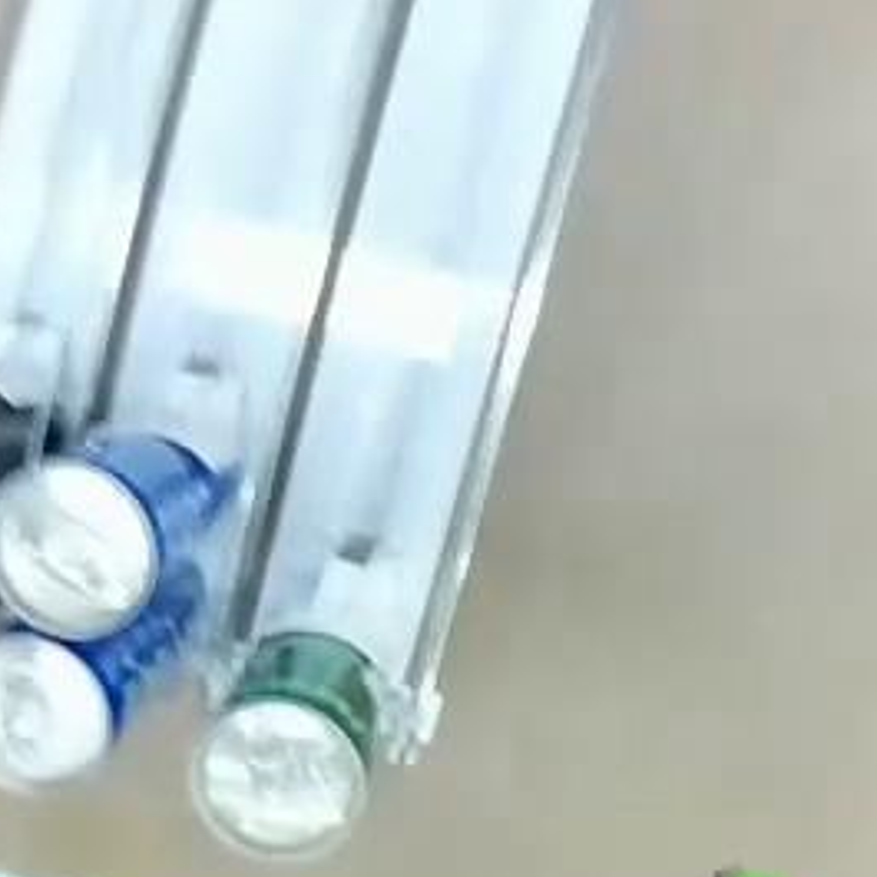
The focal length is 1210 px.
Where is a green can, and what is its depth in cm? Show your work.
Pixel: (282, 762)
Edge pixels: (223, 710), (365, 781)
Span in pixels = √((365 − 223)² + (781 − 710)²) = 159 px
Physical span ≈ 4.6 cm
Distance = focal length × physical span ÷ span in pixels = 1210 × 4.6 ÷ 159 = 35.0 cm
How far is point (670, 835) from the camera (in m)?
0.496
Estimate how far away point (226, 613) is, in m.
0.476
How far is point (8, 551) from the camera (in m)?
0.338
